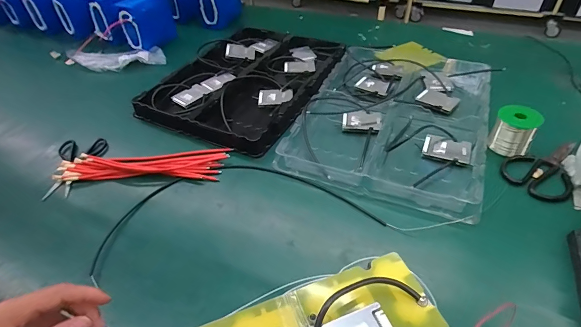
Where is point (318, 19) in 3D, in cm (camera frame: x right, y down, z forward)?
(10.5, -53.7, 127.2)

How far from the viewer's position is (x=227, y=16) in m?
1.07

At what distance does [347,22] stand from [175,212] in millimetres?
1078

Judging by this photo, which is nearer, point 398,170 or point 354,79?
point 398,170

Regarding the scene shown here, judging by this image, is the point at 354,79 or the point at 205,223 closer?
the point at 205,223

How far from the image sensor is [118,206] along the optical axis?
56.9 centimetres

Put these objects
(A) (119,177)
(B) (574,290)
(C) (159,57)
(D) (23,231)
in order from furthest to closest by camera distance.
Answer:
(C) (159,57)
(A) (119,177)
(D) (23,231)
(B) (574,290)

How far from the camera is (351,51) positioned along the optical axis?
0.88 metres

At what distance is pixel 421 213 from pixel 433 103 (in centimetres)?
30.0

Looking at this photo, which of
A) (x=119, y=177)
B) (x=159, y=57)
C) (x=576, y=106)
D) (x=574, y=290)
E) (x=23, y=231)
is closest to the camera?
(x=574, y=290)

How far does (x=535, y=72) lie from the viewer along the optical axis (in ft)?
2.58

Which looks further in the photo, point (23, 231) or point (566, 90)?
point (566, 90)

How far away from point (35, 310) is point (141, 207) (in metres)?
0.28

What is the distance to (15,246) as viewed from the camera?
52.8 cm

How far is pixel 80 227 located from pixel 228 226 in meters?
0.23

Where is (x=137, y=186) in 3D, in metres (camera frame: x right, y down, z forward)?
(-0.275, 0.041, 0.611)

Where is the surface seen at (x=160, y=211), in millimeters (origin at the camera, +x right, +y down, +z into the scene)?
(-219, 81, 570)

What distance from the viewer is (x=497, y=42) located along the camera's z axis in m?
0.94

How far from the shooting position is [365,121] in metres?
0.70

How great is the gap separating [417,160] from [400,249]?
0.19 metres

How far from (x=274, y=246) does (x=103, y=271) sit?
0.24m

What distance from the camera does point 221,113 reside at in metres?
0.73

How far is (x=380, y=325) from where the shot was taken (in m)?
0.27
